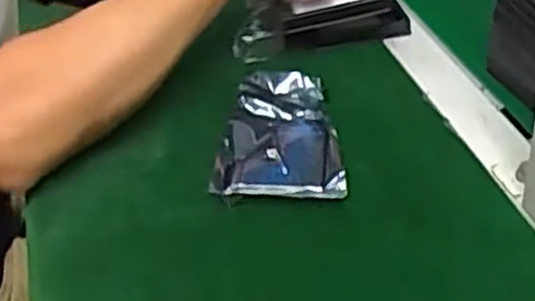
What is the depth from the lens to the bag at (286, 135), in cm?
54.9
